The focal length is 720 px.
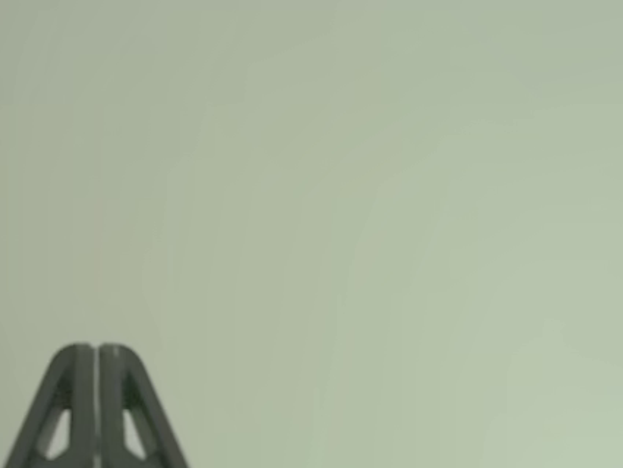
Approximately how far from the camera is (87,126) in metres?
0.556

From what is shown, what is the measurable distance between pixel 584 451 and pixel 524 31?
0.447 meters

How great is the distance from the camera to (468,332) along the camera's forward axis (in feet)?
2.363

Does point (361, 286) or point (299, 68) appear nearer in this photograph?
point (299, 68)

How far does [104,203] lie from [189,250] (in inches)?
3.40

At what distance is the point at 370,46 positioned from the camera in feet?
1.885

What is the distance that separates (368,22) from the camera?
56.6cm

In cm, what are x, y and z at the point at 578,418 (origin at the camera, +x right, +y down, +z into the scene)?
(25.3, 18.4, 79.2)

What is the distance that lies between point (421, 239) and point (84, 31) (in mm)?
326

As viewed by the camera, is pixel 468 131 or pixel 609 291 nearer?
pixel 468 131

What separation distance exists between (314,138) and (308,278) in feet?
0.423

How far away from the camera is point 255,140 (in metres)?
0.591

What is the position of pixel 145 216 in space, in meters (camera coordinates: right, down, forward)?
(-0.136, -0.017, 0.605)

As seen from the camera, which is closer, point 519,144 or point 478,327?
point 519,144

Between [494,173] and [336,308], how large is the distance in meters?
0.166

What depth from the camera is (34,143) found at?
21.73 inches

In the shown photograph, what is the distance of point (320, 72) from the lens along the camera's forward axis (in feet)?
1.891

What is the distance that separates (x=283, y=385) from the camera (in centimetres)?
72.0

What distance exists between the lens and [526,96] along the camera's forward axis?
614mm

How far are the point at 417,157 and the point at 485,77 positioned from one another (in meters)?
0.072

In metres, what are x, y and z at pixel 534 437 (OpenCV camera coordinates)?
(0.217, 0.207, 0.799)
